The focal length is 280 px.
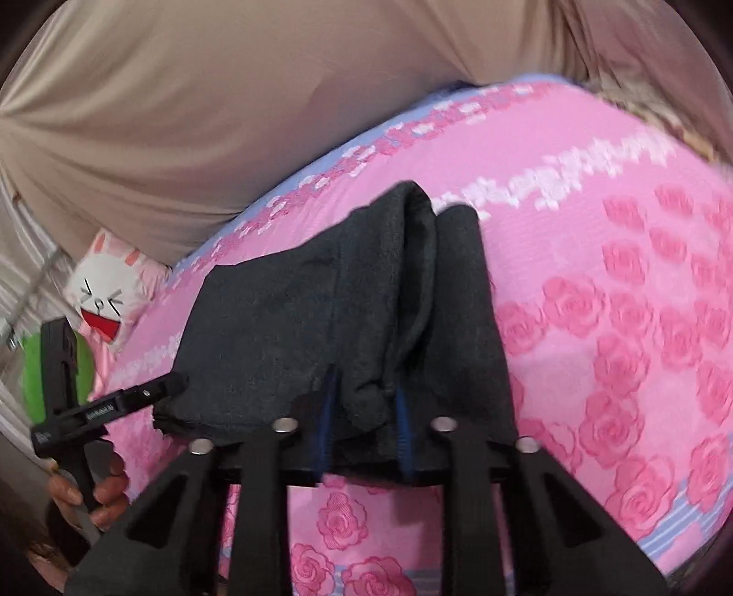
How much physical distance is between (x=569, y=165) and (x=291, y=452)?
276mm

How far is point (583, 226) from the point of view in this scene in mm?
137

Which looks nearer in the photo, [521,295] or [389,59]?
[521,295]

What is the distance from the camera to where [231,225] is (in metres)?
0.627

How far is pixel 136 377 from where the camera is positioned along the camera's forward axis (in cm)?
40.8

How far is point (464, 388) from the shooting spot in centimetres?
11.1

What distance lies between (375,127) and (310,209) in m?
0.259

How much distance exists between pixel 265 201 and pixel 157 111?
33.3 centimetres

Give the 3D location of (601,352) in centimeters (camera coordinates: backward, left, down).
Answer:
(-9.4, -11.0, 2.5)

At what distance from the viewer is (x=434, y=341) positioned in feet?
0.434

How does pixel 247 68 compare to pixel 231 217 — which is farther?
pixel 231 217

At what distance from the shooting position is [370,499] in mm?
110

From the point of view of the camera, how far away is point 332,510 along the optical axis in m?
0.114

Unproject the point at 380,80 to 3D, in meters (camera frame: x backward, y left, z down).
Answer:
(-0.406, -0.031, -0.402)

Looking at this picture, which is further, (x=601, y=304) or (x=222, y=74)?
(x=222, y=74)

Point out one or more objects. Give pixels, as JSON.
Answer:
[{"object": "rabbit cushion", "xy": [110, 294]}, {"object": "pants", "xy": [330, 312]}]

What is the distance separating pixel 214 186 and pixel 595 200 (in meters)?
0.690

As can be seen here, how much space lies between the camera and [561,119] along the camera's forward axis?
0.224 m
